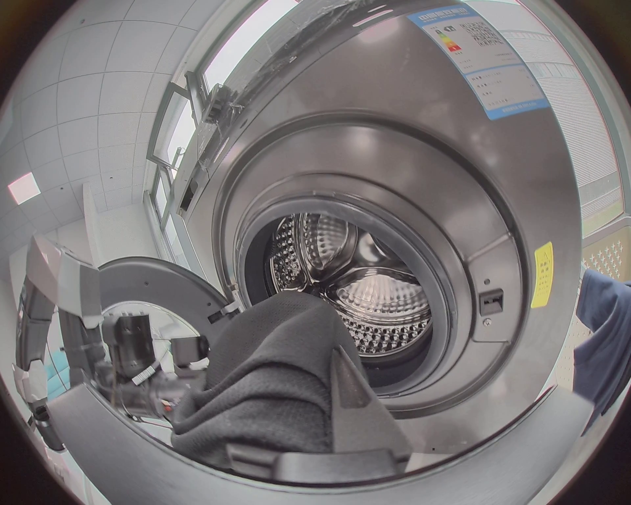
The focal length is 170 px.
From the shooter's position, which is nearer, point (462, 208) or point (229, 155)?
point (462, 208)

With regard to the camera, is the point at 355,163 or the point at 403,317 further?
the point at 403,317

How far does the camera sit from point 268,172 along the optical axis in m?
0.178

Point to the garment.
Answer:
(276, 374)

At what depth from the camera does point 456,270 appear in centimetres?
11.3

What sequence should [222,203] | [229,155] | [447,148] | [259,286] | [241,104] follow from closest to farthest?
[447,148]
[241,104]
[229,155]
[222,203]
[259,286]

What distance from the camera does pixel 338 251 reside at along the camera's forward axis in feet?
1.635

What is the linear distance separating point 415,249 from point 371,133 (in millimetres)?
95

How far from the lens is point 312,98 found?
0.379 ft

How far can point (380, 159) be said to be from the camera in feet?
0.382

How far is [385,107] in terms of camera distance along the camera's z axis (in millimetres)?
94

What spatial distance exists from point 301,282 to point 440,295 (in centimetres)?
48.9

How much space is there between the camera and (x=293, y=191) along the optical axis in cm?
16.8

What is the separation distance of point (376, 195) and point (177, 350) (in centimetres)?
23.6

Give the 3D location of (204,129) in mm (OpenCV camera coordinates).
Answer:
(-173, -191, 199)

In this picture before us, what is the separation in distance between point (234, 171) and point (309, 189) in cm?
11.8

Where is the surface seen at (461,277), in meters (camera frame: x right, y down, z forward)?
(0.118, 0.021, 0.112)

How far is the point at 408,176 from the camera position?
110 millimetres
